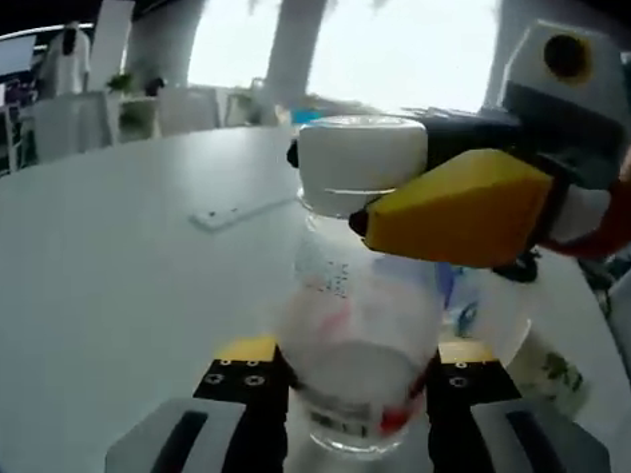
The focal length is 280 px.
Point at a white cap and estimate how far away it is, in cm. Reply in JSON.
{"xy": [352, 155], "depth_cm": 6.4}
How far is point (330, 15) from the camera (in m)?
2.42
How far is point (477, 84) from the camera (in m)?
2.10
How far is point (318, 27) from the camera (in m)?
2.51
